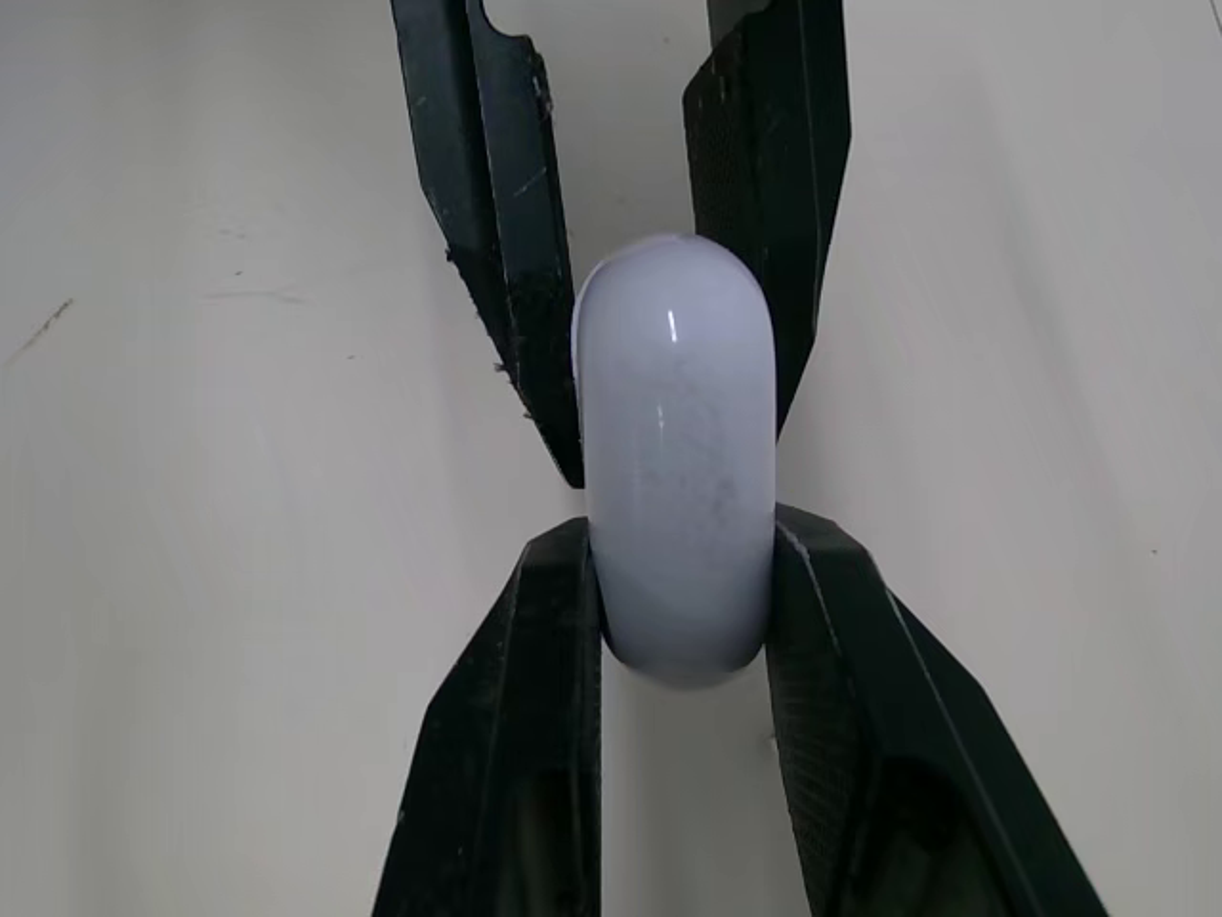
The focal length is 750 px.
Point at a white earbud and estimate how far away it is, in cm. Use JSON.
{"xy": [673, 329], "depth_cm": 7.4}
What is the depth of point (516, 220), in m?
0.083
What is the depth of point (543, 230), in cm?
8.4
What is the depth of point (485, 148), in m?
0.082
